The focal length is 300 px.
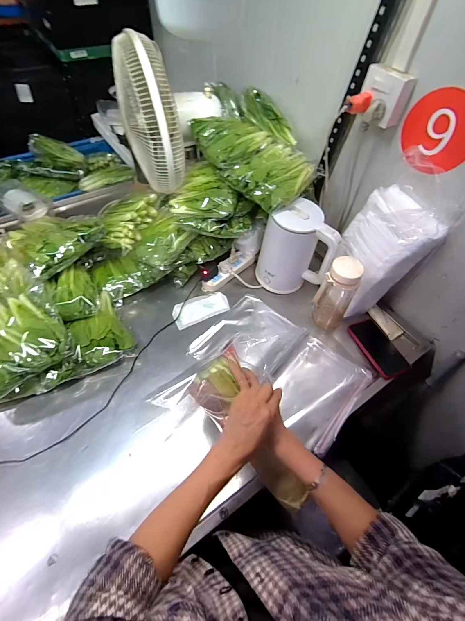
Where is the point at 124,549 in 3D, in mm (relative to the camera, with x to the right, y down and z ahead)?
(-124, 274, 366)

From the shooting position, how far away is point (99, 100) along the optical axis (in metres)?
1.23

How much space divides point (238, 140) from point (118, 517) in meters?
0.81

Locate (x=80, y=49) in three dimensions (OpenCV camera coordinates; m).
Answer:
(-0.579, -0.999, 1.111)

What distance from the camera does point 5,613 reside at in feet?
1.57

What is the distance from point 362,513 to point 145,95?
83.8cm

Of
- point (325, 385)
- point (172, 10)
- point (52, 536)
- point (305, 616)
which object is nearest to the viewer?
point (305, 616)

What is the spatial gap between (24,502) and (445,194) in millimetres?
949

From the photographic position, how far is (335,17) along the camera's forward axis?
1.844 ft

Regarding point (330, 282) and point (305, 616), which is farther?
point (330, 282)

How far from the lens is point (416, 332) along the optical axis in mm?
767

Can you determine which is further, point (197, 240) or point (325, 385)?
point (197, 240)

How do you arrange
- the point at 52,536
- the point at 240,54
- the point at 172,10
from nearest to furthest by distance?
1. the point at 172,10
2. the point at 52,536
3. the point at 240,54

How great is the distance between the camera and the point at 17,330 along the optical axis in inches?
24.85

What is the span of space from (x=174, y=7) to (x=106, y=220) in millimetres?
514

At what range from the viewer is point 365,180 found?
692mm

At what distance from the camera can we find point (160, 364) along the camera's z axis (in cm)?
72.7

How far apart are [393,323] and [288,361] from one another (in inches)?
11.72

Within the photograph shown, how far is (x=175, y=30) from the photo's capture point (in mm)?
328

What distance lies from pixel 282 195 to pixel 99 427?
635mm

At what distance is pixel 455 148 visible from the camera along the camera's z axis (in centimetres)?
49.9

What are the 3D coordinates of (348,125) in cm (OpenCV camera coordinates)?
(27.0, -43.0, 66.2)
